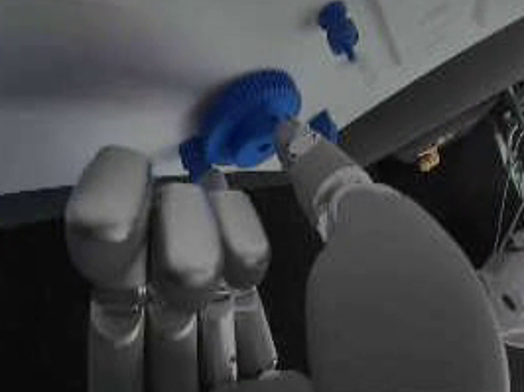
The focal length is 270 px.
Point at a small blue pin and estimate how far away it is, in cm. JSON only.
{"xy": [335, 28], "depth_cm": 9.8}
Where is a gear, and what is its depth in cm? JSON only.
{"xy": [247, 119], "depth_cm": 13.1}
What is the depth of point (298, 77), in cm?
14.4
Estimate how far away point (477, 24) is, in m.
0.14
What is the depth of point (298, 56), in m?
0.12
